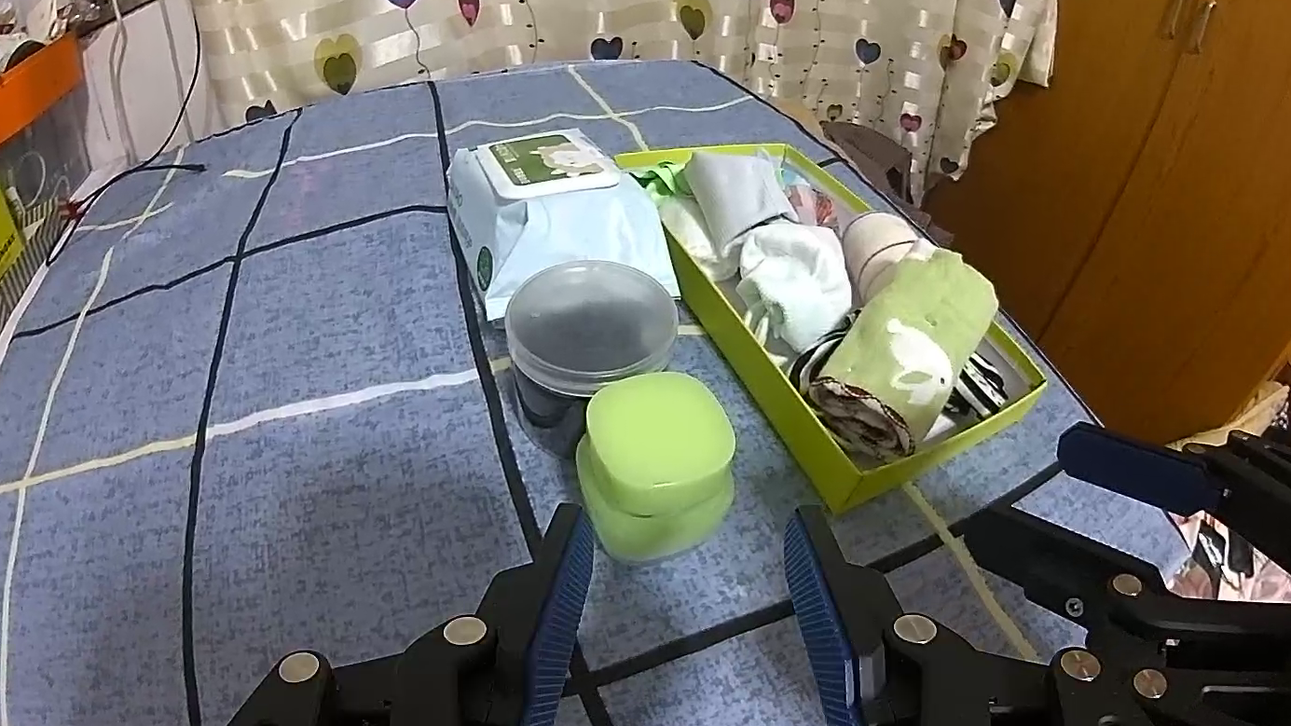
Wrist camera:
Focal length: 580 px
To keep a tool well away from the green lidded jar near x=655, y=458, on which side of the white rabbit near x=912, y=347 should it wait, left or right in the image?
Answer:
right
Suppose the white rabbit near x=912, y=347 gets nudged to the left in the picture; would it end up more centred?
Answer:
yes
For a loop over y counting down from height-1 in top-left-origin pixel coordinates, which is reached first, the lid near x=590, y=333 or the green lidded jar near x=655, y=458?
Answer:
the green lidded jar
